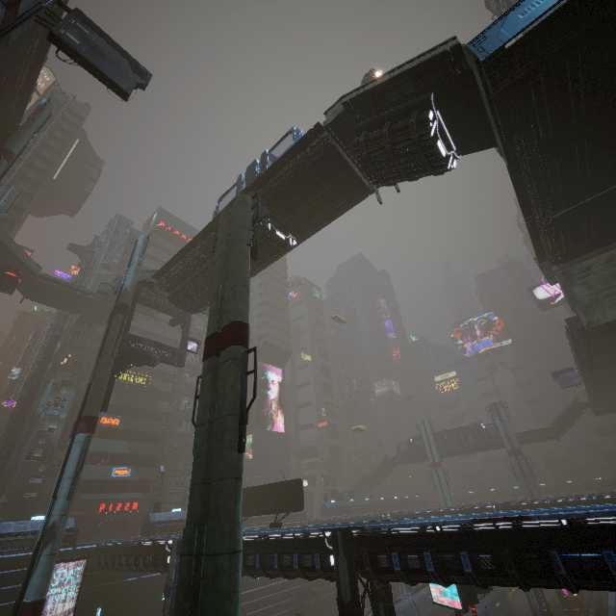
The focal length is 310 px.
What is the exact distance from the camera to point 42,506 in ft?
113

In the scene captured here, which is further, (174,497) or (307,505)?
(307,505)

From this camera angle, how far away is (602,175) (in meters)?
16.1

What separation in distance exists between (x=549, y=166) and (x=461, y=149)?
446 cm

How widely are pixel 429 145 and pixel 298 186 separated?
25.5 feet

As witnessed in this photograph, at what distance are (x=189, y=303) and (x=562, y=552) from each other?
25193 millimetres

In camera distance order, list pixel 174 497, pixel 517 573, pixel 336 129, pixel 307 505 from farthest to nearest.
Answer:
pixel 307 505
pixel 174 497
pixel 336 129
pixel 517 573

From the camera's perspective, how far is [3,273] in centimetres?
3023

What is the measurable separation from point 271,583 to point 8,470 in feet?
111

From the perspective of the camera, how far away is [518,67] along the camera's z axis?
36.9 feet

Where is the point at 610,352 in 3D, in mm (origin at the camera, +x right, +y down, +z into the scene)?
(28885, 4271, 29391)

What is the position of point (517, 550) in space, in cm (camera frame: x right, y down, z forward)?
(706, 817, 1039)

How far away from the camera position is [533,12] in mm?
10266

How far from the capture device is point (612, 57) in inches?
461

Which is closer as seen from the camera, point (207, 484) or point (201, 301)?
point (207, 484)

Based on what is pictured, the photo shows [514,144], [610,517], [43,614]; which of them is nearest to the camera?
[610,517]

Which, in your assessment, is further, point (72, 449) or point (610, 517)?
point (72, 449)

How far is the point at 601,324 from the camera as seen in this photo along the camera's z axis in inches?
965

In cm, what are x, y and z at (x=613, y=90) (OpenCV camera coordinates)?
(1263, -897, 1273)

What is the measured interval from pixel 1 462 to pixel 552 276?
2199 inches

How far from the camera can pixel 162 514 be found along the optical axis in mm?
32938

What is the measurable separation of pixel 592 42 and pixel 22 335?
10452cm

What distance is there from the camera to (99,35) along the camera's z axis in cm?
1495
